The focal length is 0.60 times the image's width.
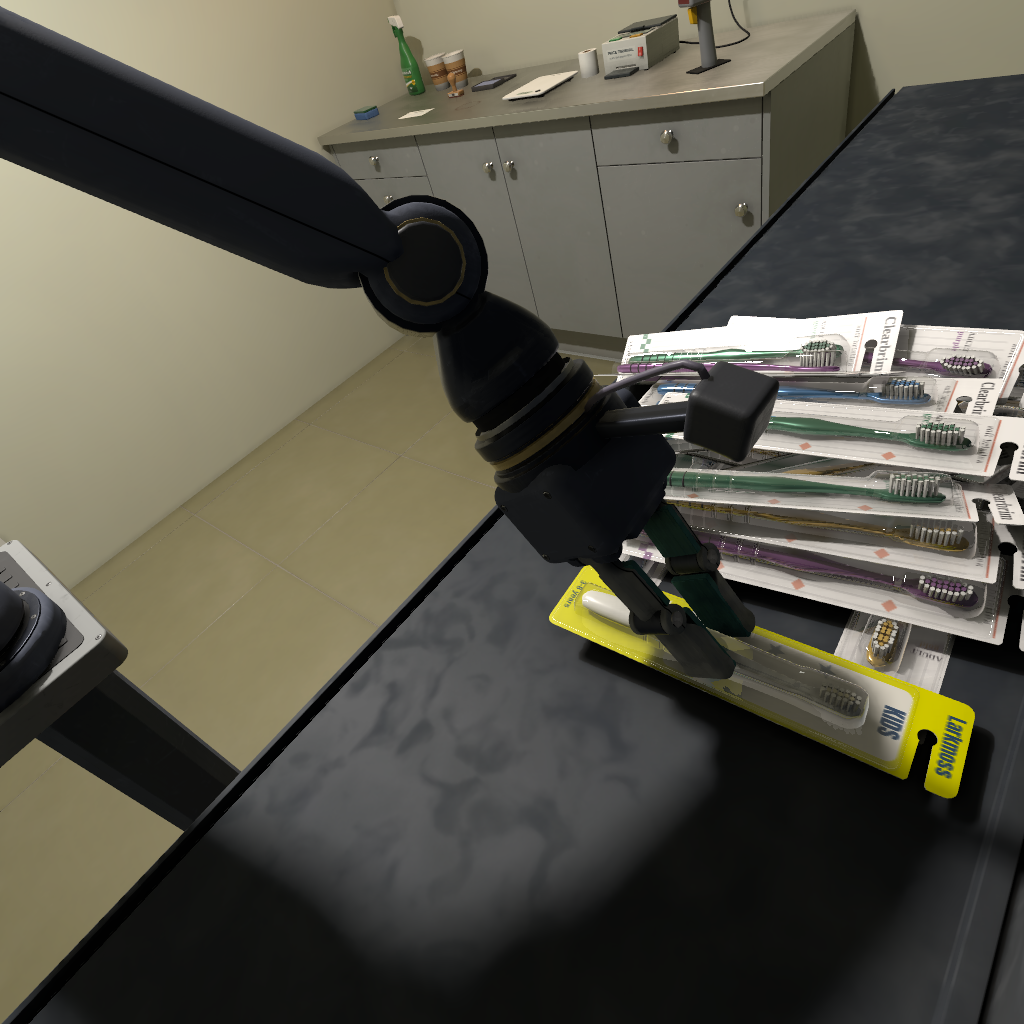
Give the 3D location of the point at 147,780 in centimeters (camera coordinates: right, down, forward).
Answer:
(-43.1, 31.8, 74.4)

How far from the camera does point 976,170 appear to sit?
28.35 inches

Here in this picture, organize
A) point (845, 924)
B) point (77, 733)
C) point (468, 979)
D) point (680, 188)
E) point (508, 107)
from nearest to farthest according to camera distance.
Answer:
point (845, 924)
point (468, 979)
point (77, 733)
point (680, 188)
point (508, 107)

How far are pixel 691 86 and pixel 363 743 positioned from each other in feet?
5.916

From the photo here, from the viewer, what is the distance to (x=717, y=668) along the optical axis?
0.314 meters

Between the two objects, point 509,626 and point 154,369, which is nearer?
point 509,626

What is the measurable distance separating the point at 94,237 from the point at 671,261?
1.871 meters

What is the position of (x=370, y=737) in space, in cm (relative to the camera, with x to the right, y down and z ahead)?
(-8.7, 13.9, 38.7)

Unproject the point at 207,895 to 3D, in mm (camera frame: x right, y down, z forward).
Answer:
(-166, 208, 342)

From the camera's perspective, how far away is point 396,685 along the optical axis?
1.345ft

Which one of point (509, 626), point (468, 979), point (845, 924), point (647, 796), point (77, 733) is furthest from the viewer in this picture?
point (77, 733)

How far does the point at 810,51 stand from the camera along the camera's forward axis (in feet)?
5.247

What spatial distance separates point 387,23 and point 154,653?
2.628 m

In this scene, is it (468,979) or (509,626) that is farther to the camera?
(509,626)

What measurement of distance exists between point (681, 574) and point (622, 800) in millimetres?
121

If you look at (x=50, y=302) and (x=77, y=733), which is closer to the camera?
(x=77, y=733)

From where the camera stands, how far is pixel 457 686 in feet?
1.304

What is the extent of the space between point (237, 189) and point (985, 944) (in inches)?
15.80

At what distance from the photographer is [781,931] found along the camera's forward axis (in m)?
0.267

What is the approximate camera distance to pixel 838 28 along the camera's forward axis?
1.691 metres

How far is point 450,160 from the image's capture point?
2.228m

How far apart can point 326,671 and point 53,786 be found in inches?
30.37

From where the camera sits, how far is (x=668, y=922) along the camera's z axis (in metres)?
0.280
